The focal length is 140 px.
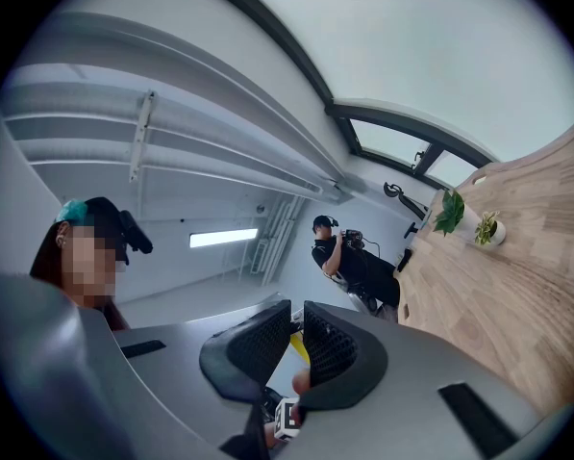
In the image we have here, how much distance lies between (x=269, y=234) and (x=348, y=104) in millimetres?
3028

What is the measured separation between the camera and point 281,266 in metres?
3.981

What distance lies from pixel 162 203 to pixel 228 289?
7.933 feet

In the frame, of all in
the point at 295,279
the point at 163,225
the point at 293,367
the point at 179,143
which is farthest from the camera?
the point at 295,279

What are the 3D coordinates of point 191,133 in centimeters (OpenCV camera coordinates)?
(-52.7, -52.6, 64.2)

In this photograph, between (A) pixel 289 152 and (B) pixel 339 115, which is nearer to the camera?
(B) pixel 339 115

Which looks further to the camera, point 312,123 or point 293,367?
point 293,367

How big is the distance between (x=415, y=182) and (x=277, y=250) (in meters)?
3.093

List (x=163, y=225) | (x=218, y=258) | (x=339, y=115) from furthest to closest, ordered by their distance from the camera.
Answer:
(x=218, y=258) > (x=163, y=225) > (x=339, y=115)

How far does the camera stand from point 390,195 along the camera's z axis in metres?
1.296

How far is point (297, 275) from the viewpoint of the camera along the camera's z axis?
12.052 ft

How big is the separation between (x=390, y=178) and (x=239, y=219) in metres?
2.739

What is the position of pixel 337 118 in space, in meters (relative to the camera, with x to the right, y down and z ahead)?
(0.444, -1.005, 1.081)

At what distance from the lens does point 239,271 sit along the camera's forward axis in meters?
3.545

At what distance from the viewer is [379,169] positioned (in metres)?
1.570

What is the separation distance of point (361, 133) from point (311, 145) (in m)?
0.537

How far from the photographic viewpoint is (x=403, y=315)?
51.7 centimetres

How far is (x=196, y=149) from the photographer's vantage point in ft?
4.820

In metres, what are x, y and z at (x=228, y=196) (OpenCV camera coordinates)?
(-1.054, -0.594, 2.504)

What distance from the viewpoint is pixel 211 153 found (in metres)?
1.609

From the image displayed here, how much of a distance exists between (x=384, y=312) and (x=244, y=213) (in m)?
3.511

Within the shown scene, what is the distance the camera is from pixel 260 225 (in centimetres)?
349.4

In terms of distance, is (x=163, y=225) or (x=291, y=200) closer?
(x=163, y=225)
